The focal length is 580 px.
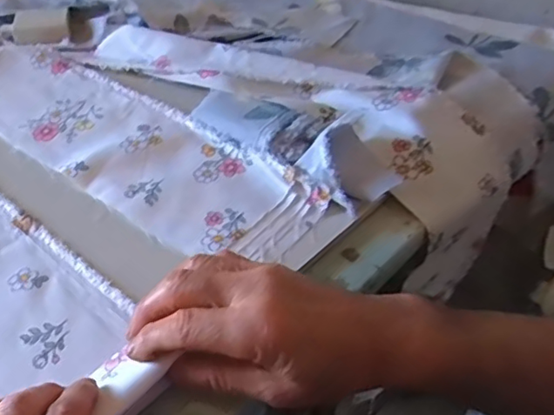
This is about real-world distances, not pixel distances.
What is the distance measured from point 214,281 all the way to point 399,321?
101 mm

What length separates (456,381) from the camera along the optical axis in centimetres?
33.5

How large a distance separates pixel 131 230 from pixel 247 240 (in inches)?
3.44

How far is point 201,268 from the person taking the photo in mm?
336

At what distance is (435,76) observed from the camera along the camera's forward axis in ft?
1.72

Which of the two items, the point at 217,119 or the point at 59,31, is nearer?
the point at 217,119

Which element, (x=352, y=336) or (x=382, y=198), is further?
(x=382, y=198)

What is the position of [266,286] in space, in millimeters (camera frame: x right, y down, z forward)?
(-7, 43, 312)

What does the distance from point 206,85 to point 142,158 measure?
0.326 feet

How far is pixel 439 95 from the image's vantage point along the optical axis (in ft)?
1.67

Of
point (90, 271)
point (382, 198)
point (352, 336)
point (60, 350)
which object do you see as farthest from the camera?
point (382, 198)

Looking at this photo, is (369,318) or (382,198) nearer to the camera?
(369,318)

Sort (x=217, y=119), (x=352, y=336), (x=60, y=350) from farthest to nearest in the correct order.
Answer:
(x=217, y=119), (x=60, y=350), (x=352, y=336)

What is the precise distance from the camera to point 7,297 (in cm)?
37.6

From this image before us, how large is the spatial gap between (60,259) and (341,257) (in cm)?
20.3

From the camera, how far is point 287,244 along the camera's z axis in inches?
16.57

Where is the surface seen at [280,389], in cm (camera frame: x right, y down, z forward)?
(0.0, 9.9, 31.8)

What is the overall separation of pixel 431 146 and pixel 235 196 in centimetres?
15.7

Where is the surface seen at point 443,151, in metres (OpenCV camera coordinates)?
(0.125, -0.042, 0.483)

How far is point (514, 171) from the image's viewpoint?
1.738ft

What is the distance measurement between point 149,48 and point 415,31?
0.27m

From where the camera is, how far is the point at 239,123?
486 mm

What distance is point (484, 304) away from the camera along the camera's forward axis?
108.9cm
